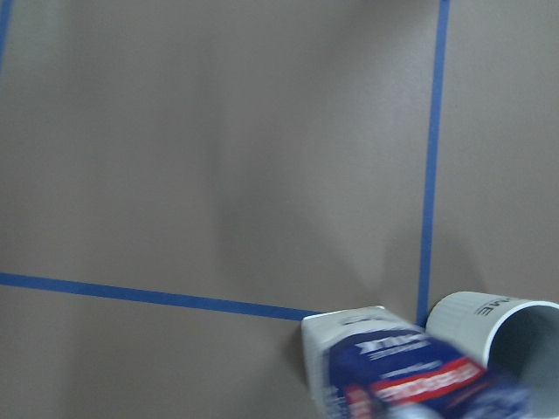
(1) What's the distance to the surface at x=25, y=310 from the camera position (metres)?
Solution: about 0.331 metres
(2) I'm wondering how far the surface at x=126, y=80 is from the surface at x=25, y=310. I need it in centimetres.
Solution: about 20.9 centimetres
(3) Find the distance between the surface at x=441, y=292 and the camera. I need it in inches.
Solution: about 14.2 inches
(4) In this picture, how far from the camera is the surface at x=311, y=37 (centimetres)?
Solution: about 36.9 centimetres
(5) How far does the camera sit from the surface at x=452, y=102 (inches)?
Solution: about 14.9 inches
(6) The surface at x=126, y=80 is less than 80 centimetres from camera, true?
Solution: yes
